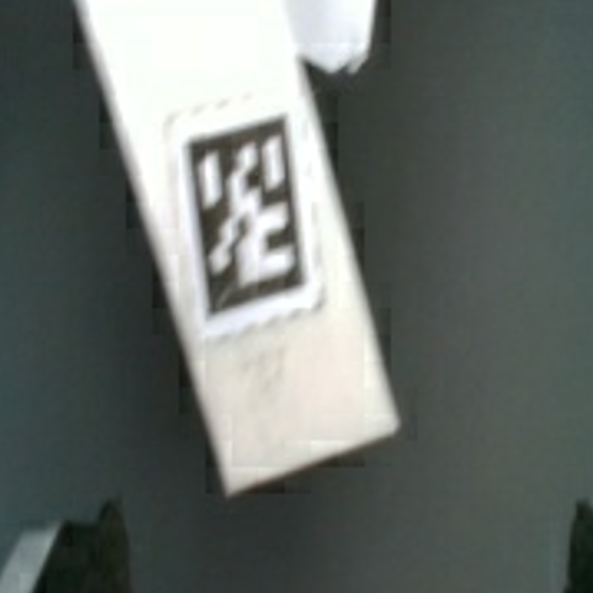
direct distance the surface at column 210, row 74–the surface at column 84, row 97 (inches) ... 2
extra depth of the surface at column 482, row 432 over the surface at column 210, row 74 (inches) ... 2
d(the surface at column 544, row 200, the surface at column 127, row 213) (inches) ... 5
